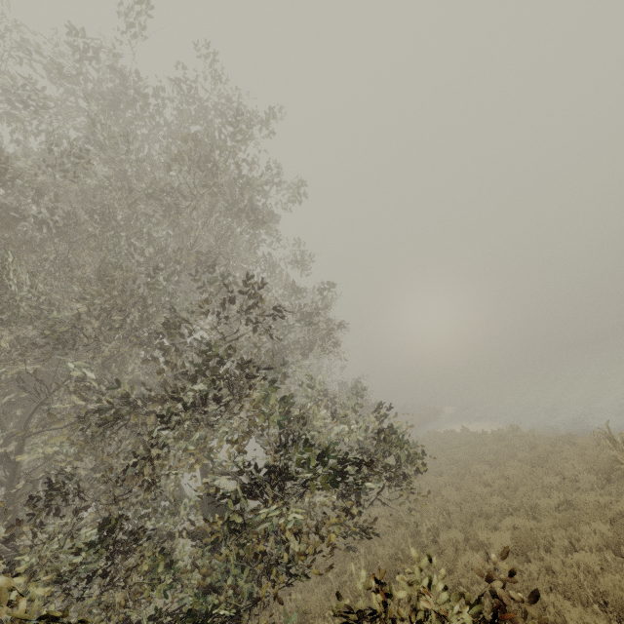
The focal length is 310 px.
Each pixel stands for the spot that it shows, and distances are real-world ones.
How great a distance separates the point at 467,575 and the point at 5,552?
9.99 m

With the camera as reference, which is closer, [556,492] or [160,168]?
[160,168]

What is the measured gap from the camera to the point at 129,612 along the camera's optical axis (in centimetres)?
475

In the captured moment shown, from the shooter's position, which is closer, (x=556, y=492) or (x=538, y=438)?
(x=556, y=492)

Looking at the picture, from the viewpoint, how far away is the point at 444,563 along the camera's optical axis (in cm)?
873

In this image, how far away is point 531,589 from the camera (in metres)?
7.11

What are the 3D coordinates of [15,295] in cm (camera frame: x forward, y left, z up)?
(511, 486, 26)

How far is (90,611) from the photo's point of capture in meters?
4.20

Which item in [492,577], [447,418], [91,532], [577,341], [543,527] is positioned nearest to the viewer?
[492,577]

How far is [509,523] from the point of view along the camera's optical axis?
916 cm

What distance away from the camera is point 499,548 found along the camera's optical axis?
8.00 m

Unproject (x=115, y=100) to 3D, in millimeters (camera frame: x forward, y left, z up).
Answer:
(7754, 4883, 5246)

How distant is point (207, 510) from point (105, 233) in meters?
7.39

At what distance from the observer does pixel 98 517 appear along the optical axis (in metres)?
7.69

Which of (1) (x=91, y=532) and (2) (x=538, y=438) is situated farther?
(2) (x=538, y=438)

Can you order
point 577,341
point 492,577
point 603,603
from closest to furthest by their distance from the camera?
point 492,577
point 603,603
point 577,341

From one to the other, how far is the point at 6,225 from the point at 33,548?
207 inches

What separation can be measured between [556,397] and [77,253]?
108 feet

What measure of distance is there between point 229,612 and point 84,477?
4.61 meters

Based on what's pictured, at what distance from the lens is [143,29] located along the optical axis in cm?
723
